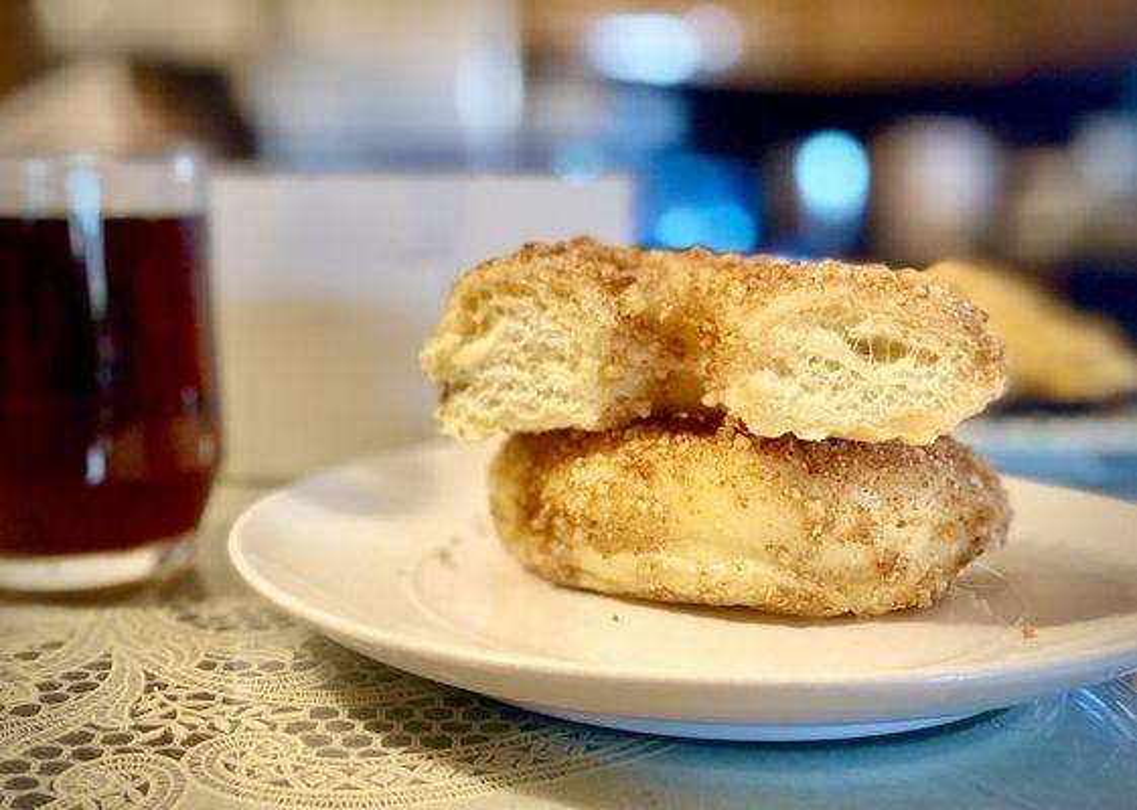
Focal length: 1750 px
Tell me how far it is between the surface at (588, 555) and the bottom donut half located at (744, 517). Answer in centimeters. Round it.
3 centimeters
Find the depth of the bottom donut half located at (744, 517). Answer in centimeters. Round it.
29 centimeters
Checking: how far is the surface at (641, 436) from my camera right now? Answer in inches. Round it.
12 inches
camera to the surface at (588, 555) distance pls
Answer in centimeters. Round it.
31 centimeters
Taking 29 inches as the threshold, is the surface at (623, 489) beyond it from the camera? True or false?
false
